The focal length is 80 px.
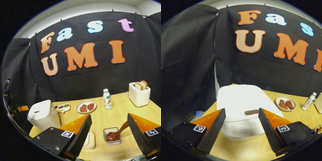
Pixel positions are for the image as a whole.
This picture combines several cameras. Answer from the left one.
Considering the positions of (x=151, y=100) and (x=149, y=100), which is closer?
(x=149, y=100)

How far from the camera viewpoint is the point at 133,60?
0.668 m

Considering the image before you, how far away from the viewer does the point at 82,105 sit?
736 mm

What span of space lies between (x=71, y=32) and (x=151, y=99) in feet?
5.241

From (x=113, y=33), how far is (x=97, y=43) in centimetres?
24.0

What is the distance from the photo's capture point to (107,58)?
75.4 centimetres

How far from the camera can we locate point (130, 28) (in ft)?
1.795

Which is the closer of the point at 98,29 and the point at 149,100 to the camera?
the point at 149,100

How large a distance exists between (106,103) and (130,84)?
27.9 cm

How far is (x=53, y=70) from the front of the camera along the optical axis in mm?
975

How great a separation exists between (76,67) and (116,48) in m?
0.518

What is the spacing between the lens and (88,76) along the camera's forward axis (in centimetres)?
87.3

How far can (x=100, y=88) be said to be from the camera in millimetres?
880

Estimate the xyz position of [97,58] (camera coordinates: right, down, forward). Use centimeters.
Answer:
(17.2, -27.9, 78.4)

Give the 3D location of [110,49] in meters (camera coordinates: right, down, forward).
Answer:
(0.297, -0.405, 0.713)

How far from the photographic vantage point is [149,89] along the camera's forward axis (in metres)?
0.354

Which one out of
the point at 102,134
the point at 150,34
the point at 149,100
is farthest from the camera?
the point at 150,34

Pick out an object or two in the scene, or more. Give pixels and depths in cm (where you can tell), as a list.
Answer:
- toaster [139,93]: 38.5 cm
- wooden table [116,113]: 46.3 cm
- bottle [107,98]: 52.8 cm
- wire chopstick holder [116,143]
